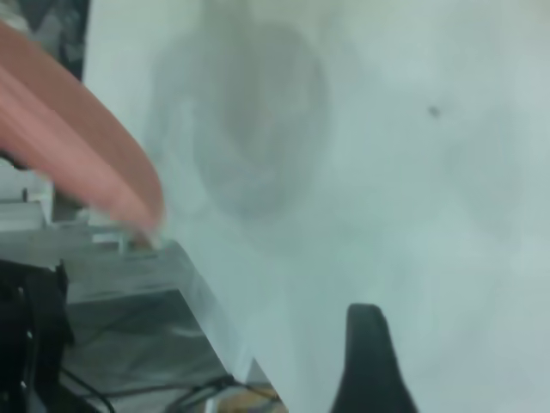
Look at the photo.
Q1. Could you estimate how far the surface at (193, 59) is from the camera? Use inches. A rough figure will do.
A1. Close to 19 in.

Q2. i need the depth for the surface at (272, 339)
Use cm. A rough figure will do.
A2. Depth: 38 cm.

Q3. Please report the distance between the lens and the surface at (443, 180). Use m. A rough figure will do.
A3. Around 0.25 m.

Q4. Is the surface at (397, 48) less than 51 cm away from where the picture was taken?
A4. Yes

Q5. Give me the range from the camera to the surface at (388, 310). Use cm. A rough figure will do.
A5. Close to 29 cm.

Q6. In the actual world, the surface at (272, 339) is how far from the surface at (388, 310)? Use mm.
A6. Somewhere around 123 mm.

